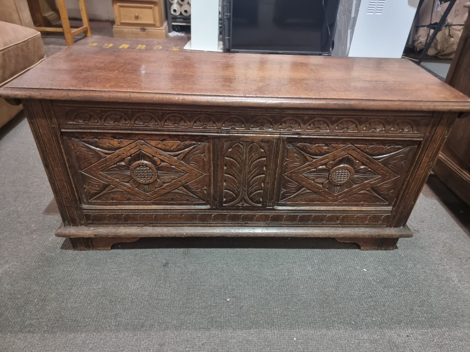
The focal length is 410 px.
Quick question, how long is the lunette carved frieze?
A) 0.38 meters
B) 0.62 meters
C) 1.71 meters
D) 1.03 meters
D) 1.03 meters
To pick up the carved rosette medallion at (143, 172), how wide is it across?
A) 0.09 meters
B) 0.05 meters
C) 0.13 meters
A) 0.09 meters
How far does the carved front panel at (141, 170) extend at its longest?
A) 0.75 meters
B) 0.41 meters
B) 0.41 meters
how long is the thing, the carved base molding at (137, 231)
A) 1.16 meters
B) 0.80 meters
A) 1.16 meters
